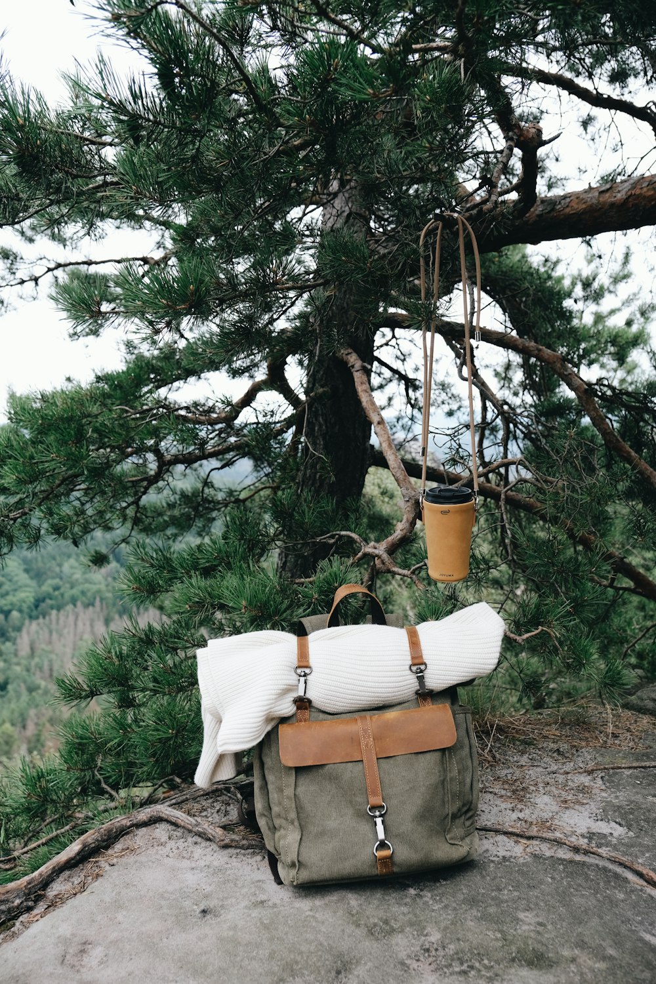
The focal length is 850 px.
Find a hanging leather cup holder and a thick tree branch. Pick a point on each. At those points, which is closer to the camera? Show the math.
Hanging leather cup holder: pixel (445, 499), depth ≈ 136.2 cm
Thick tree branch: pixel (394, 468), depth ≈ 168.7 cm
Comparison: 136.2 < 168.7
Answer: hanging leather cup holder
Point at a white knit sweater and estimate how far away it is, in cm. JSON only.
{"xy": [333, 679], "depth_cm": 129.6}
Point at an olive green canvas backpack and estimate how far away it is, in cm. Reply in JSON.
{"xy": [366, 779], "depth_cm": 126.3}
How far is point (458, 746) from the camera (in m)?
1.318
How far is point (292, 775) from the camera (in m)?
1.266
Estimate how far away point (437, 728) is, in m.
1.291
